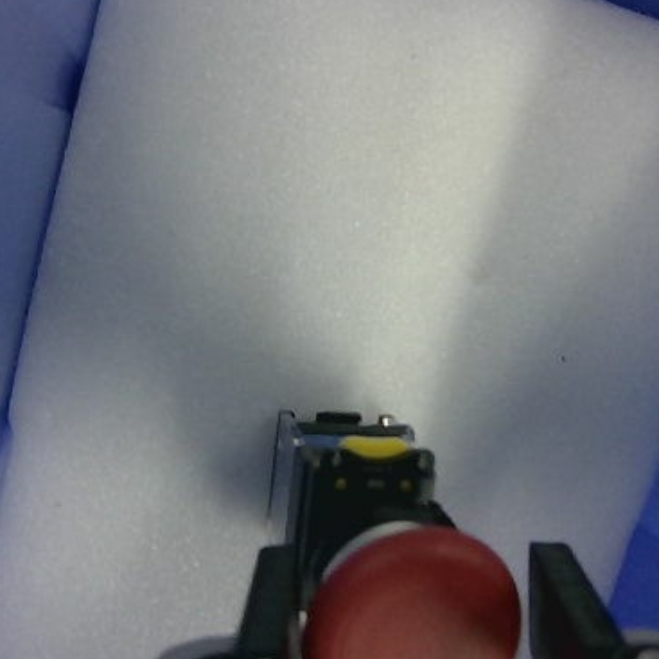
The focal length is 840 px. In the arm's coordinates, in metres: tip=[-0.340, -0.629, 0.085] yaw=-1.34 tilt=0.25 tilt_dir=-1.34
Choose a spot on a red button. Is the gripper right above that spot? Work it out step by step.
Red button: pixel (413, 622)
Where the gripper would land: (413, 591)
Gap right in the image ≈ -0.008 m
Gap up in the image ≈ 0.007 m (measured in the arm's xy plane; from this camera angle, the point appears below the landing spot)
Image right, in the arm's axes = (cos(yaw), sin(yaw)) = (cos(-1.34), sin(-1.34)) = (0.229, -0.973)
Image up, in the arm's axes = (-sin(yaw), cos(yaw)) = (0.973, 0.229)
Move = gap right × image right + gap up × image up = -0.008 × (0.229, -0.973) + 0.007 × (0.973, 0.229) = (0.005, 0.009) m
Goal = tip + move = (-0.340, -0.629) + (0.005, 0.009) = (-0.335, -0.620) m
Length of the move = √(0.005² + 0.009²) = 0.010 m
Lined up (within 0.02 m)? 0.010 < 0.02, so yes
